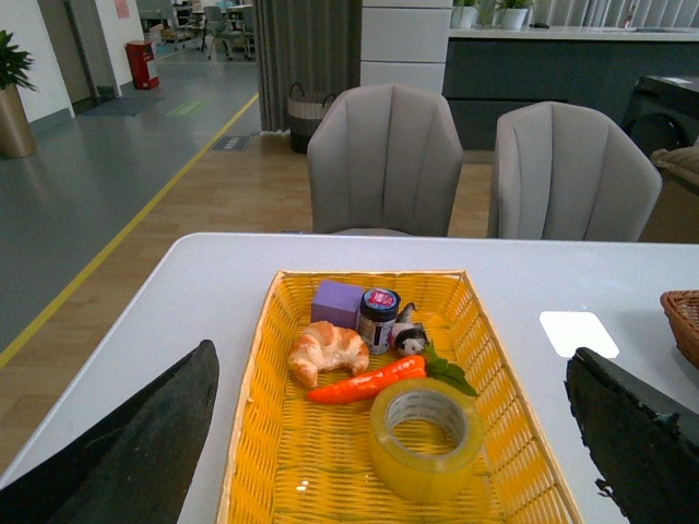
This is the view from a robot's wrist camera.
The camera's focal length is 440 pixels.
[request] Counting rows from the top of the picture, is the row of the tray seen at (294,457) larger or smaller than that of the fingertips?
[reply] larger
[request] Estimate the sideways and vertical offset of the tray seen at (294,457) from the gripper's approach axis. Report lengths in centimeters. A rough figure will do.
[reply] left: 6 centimeters and down: 31 centimeters
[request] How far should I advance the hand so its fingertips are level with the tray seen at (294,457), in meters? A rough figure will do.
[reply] 0.20 meters
